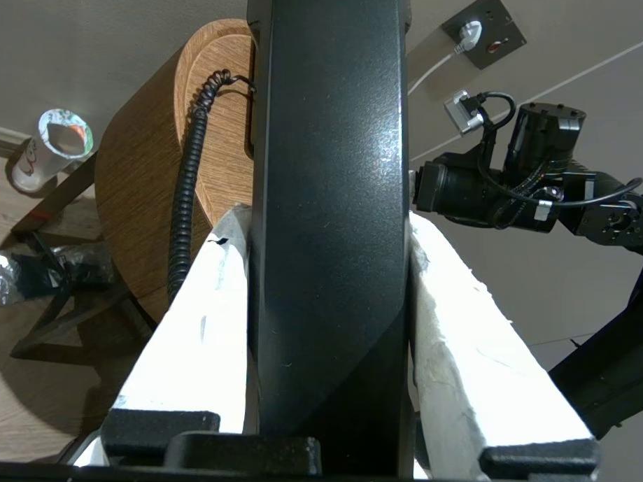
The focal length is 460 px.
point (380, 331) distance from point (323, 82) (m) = 0.054
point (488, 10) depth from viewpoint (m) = 0.766
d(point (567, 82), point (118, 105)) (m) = 0.928
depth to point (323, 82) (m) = 0.098
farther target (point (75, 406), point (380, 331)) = point (75, 406)
